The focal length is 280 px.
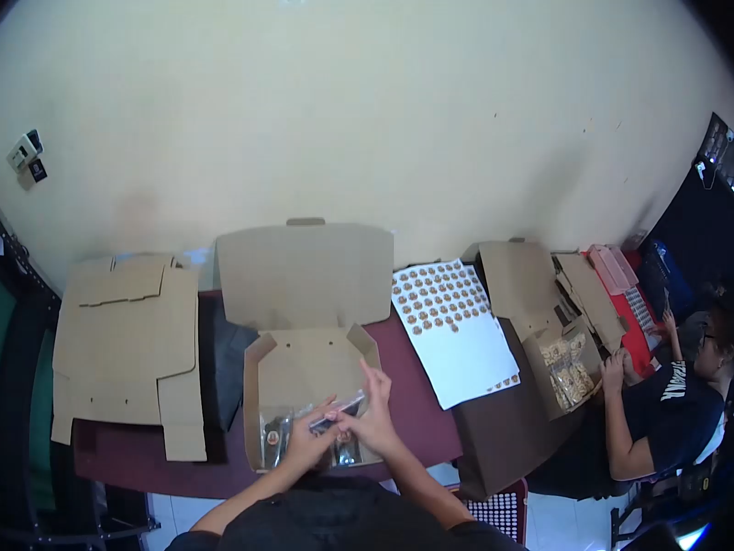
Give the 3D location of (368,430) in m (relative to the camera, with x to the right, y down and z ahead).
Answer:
(0.005, 0.244, 0.396)

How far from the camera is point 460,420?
660mm

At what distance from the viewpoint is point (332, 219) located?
2.470ft

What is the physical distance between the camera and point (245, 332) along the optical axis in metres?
0.732

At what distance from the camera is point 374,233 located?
0.793 m

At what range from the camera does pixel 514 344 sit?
0.851 m

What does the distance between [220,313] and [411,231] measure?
66.1 cm

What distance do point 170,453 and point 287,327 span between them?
48.0cm

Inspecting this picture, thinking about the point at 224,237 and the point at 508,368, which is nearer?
the point at 224,237

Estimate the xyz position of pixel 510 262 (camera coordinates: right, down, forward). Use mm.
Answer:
(558, -51, 994)

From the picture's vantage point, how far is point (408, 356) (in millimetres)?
790

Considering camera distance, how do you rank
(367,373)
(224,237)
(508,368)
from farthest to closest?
(508,368) > (224,237) > (367,373)

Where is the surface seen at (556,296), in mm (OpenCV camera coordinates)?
(843, 87, 1039)

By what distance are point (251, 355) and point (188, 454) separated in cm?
30.1

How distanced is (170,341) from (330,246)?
1.601 ft

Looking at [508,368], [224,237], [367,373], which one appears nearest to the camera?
[367,373]

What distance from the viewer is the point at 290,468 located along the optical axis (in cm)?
34.0

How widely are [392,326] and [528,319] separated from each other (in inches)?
21.42

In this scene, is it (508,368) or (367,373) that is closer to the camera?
(367,373)

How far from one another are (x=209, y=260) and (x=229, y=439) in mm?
506

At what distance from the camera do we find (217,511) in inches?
10.55

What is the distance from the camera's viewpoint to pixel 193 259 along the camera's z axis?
0.710 m
